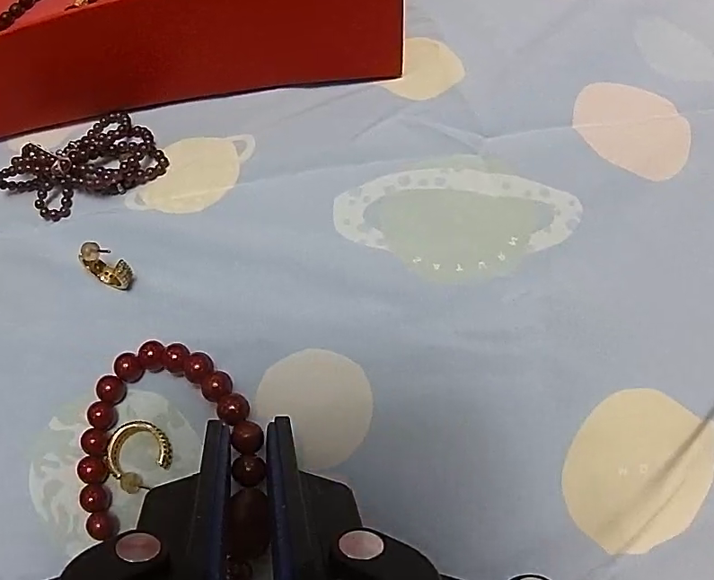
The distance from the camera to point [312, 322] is 0.146 m.
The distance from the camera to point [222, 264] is 0.155 m.
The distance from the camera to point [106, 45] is 0.157 m.
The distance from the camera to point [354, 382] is 0.138 m.
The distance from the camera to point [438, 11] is 0.204 m.
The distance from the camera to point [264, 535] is 0.119 m.
